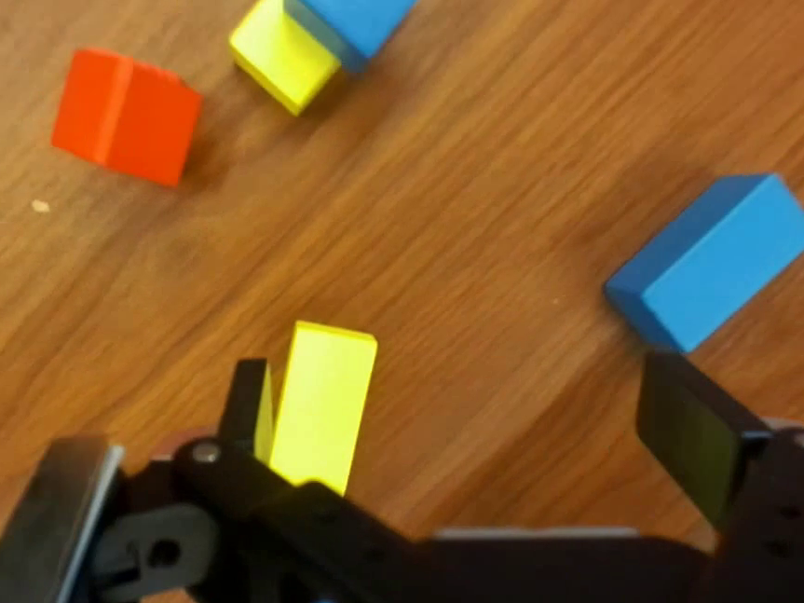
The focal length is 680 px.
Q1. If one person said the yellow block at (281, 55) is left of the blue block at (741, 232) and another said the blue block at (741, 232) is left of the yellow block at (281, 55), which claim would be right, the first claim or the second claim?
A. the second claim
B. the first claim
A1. B.

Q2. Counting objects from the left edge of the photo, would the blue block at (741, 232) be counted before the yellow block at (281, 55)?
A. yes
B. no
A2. B.

